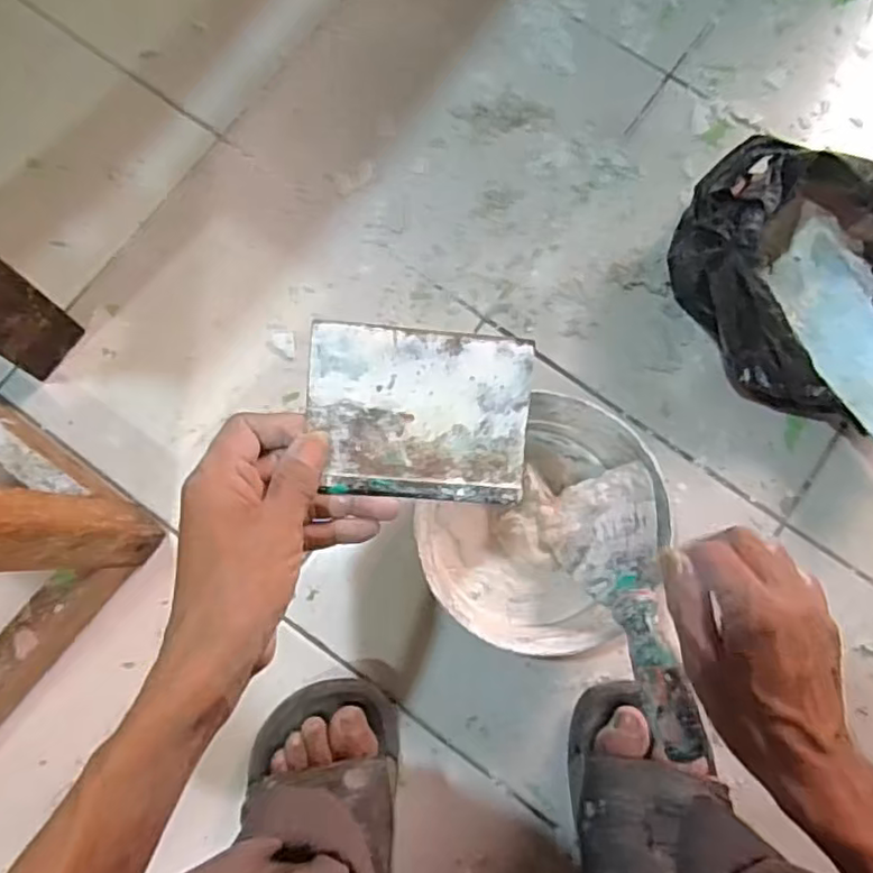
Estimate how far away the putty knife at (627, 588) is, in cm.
48.3
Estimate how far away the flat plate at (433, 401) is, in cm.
37.4
